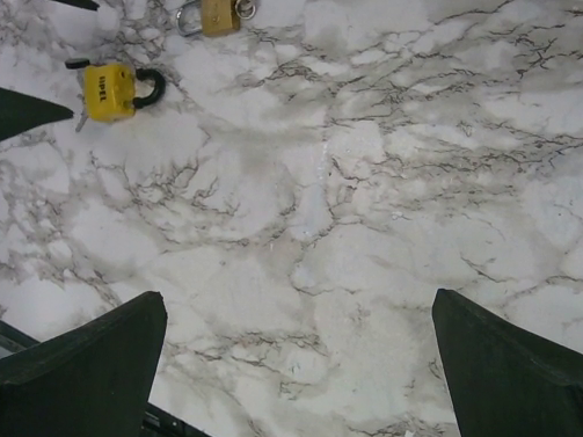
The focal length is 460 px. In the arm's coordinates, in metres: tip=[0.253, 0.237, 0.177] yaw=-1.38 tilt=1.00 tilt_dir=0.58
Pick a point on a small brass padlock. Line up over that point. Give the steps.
Small brass padlock: at (225, 4)
Going straight down, the gripper lands at: (435, 275)
Gap right in the picture ≈ -0.155 m
Gap up in the picture ≈ 0.209 m
Picture right, in the arm's axes = (cos(yaw), sin(yaw)) = (cos(-1.38), sin(-1.38)) = (0.190, -0.982)
Picture up, in the arm's axes = (-sin(yaw), cos(yaw)) = (0.982, 0.190)
Move = gap right · picture right + gap up · picture up = -0.155 · (0.190, -0.982) + 0.209 · (0.982, 0.190) = (0.176, 0.192) m
Goal = tip + move = (0.253, 0.237) + (0.176, 0.192) = (0.429, 0.429) m
Distance to move = √(0.176² + 0.192²) = 0.260 m
Lined up before the move (within 0.02 m)? 0.260 ≥ 0.02, so no
